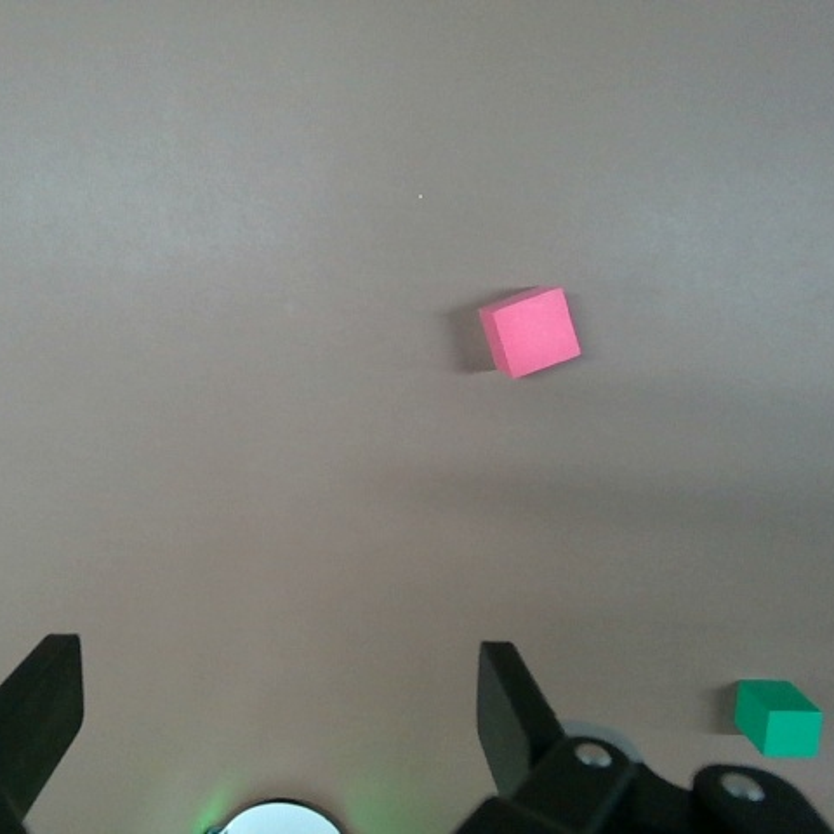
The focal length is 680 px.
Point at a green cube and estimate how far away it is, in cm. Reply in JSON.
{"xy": [779, 720], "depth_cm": 63.0}
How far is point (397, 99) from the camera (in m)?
0.572
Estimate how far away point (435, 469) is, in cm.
64.0
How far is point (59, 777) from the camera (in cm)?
73.0
